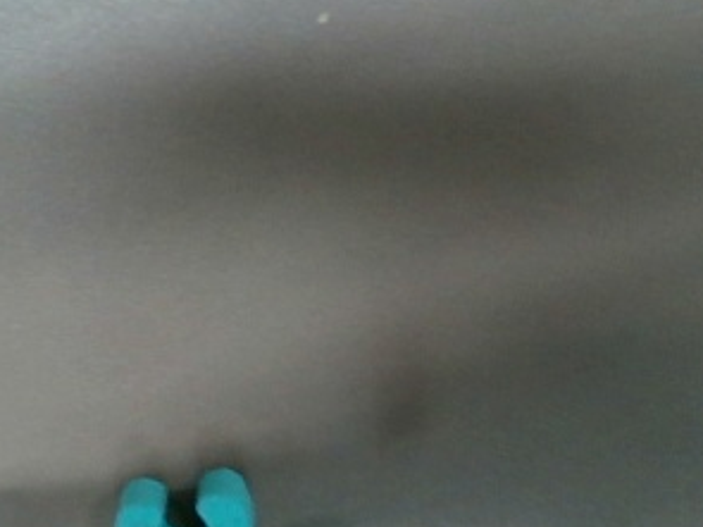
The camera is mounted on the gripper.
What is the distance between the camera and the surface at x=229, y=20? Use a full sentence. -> The surface at x=229, y=20 sits 5.6 inches from the camera.
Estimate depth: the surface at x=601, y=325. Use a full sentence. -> From the lens, the surface at x=601, y=325 is about 6.4 inches away.
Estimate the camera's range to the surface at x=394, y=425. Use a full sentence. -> The picture puts the surface at x=394, y=425 at a depth of 6.5 inches.
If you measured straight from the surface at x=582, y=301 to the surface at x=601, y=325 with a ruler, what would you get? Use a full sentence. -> The segment joining the surface at x=582, y=301 and the surface at x=601, y=325 has a length of 0.2 inches.
